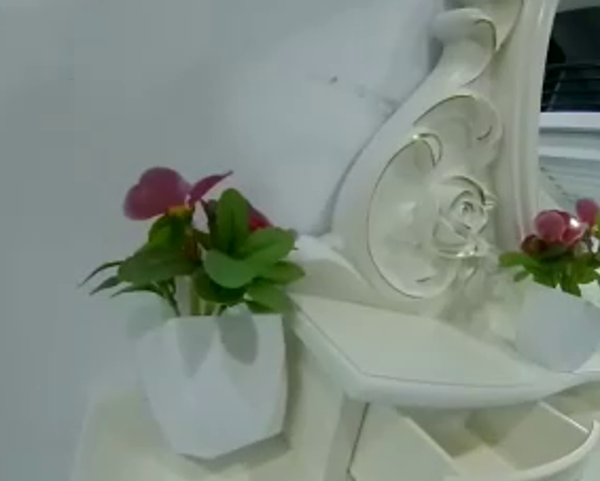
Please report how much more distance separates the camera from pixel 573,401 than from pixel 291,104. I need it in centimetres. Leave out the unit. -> 6.5
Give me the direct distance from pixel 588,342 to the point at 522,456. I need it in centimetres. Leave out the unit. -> 11.6
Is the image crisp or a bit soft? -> A bit soft and blurry.
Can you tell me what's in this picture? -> A white faceted pot holding a plant with pinkish-red flowers sits beside ornate cream-white furniture with carved scrollwork, and a similar potted plant appears at the right edge.
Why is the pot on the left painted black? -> It isn't black; the pot on the left is white.
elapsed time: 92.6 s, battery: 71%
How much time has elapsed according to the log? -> 92.6 s
